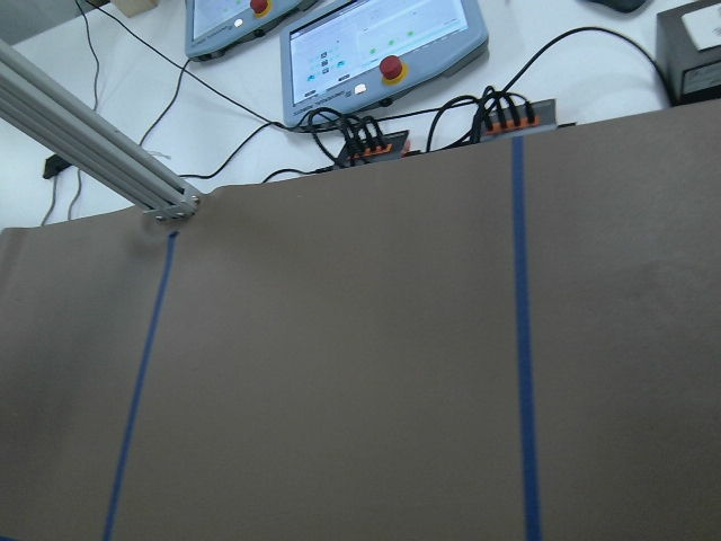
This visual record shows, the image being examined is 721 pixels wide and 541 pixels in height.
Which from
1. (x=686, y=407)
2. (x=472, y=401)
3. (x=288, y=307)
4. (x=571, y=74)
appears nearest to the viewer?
(x=686, y=407)

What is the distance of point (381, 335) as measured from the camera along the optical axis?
1.494 ft

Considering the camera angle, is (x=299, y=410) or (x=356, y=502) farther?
(x=299, y=410)

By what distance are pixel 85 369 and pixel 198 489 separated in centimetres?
24.7

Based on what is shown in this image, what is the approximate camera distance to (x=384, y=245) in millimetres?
490

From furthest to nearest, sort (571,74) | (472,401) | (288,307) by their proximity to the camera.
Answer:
(571,74) → (288,307) → (472,401)

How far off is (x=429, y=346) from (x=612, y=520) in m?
0.173

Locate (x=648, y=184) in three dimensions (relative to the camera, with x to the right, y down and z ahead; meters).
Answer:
(0.220, -0.064, 0.396)

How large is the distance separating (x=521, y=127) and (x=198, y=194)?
372 mm

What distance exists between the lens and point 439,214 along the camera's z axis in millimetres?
474

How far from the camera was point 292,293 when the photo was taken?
1.708 feet

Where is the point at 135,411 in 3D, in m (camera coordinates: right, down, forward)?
(-0.243, 0.155, 0.560)

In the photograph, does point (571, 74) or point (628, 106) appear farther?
point (571, 74)

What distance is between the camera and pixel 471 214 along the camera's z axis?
18.06 inches

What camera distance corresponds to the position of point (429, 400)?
412 mm

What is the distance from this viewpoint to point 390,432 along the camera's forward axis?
1.370 ft

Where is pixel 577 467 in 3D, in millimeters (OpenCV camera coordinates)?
(145, 133, 347)

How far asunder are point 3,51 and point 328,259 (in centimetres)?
32.3

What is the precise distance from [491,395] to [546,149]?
21.5 centimetres

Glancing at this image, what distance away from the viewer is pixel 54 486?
0.578 meters

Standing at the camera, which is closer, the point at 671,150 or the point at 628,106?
the point at 671,150

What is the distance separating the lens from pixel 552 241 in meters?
0.414

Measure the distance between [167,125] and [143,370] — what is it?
0.543 metres
